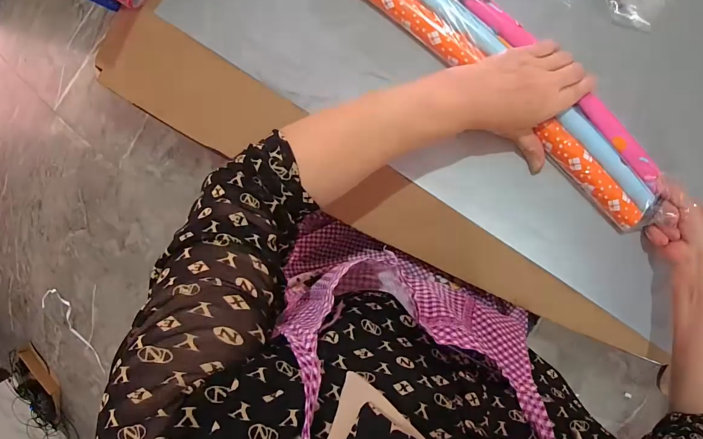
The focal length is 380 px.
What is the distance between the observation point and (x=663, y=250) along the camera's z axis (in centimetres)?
30.5

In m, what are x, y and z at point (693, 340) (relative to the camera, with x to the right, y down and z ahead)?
(0.350, 0.139, 0.257)

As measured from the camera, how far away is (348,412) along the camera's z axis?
171mm

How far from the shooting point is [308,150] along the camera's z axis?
0.296 meters

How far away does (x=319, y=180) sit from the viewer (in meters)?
0.300

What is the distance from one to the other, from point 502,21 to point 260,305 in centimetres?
34.4

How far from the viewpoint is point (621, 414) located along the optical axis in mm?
914

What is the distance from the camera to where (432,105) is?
0.290 meters

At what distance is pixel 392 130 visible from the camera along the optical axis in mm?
290

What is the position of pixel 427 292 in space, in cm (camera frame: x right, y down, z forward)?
(6.1, 6.1, 29.9)

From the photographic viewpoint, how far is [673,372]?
274 millimetres

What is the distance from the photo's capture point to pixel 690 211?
0.269 meters

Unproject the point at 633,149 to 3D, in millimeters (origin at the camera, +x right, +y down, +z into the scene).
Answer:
(298, -73, 314)
